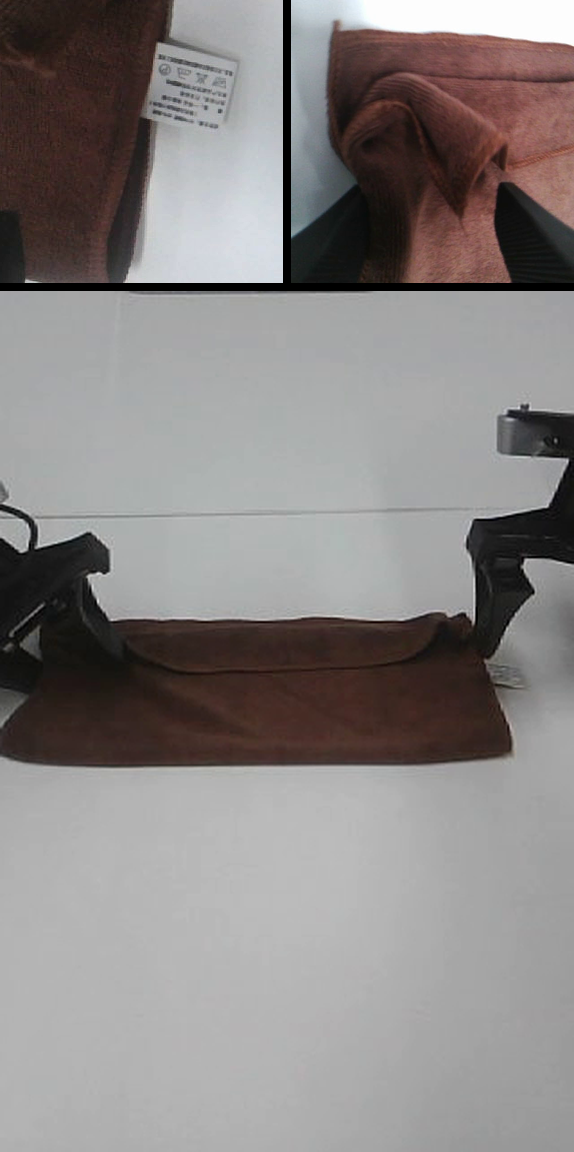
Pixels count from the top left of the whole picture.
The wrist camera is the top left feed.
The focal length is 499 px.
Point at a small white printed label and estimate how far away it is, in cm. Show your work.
Location: (192, 83)
Opposite edges: (151, 78), (231, 95)
Apparent size = sqrt((231 - 151)^2 + (95 - 78)^2) = 82 px
Real size: about 2.6 cm
Distance = focal length * real size / apparent size = 499 * 2.6 / 82 = 15.8 cm
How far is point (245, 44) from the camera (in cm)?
16.3
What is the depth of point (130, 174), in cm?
17.2
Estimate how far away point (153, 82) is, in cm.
15.9
